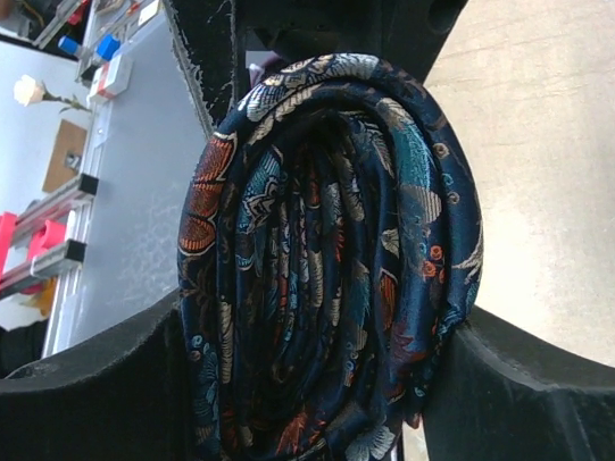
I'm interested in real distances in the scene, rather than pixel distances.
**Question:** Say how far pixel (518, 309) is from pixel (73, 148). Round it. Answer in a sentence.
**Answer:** Measured in 3D, the distance from pixel (518, 309) to pixel (73, 148) is 258cm.

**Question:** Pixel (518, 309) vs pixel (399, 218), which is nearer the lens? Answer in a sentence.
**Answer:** Looking at pixel (518, 309) and pixel (399, 218), what sits nearer the lens is pixel (399, 218).

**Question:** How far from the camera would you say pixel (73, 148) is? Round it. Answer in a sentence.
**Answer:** Pixel (73, 148) has a depth from the camera of 247cm.

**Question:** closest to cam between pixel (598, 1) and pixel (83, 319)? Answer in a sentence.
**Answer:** Pixel (598, 1) and pixel (83, 319) differ in depth, and the closer of them is pixel (598, 1).

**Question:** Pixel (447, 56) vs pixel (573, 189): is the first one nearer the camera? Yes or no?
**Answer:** No.

